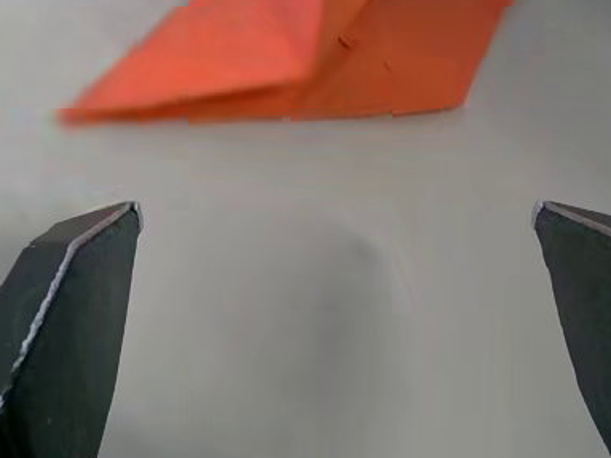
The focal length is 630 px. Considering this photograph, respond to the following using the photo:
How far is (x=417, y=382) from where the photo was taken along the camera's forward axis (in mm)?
137

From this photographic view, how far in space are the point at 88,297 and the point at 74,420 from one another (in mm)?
14

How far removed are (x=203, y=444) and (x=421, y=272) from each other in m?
0.07

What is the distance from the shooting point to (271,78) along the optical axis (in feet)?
0.51

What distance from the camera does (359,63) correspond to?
0.567ft

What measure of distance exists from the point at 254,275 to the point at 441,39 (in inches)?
4.11

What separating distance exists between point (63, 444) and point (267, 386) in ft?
0.19

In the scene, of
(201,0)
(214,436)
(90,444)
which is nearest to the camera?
(90,444)

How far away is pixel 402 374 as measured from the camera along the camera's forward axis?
0.14 m

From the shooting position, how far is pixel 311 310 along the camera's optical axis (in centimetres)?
13.5

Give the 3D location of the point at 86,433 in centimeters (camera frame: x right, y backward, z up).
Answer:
(-2.6, -7.5, -2.4)

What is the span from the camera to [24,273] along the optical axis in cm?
6.9

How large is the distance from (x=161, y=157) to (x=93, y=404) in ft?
0.23

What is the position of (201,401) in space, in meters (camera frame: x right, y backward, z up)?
(-0.019, -0.116, -0.031)

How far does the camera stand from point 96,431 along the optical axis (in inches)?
3.11

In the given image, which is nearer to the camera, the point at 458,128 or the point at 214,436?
the point at 214,436

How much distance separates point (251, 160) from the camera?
0.477 ft

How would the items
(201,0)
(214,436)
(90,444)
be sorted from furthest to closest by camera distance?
(201,0), (214,436), (90,444)

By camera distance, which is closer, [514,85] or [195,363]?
[195,363]

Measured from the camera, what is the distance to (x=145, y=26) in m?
0.15

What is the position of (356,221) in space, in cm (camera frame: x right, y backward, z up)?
(1.2, -15.0, 0.2)

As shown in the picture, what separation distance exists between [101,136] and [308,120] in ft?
0.17
